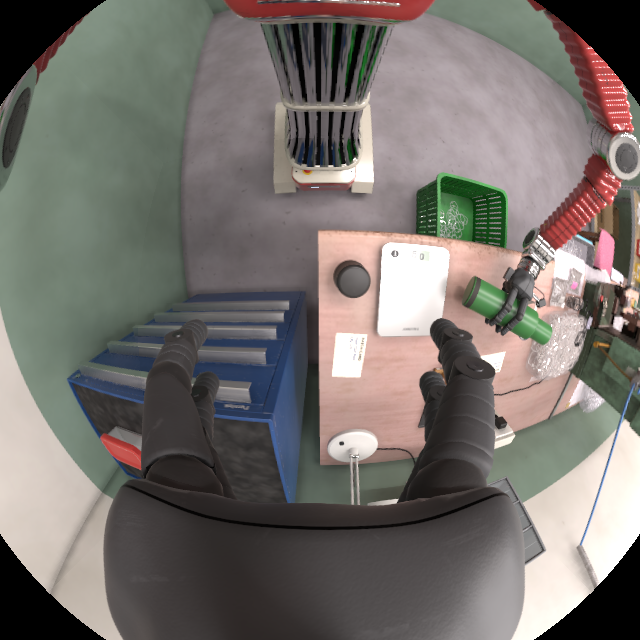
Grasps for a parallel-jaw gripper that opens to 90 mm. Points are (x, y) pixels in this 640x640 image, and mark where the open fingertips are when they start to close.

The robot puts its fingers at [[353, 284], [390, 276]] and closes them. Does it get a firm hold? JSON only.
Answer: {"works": false, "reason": "finger_hits_object"}

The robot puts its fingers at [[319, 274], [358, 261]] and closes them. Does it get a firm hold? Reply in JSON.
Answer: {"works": false, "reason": "slips"}

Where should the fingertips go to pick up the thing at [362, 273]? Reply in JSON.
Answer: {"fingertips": [[333, 290], [368, 265]]}

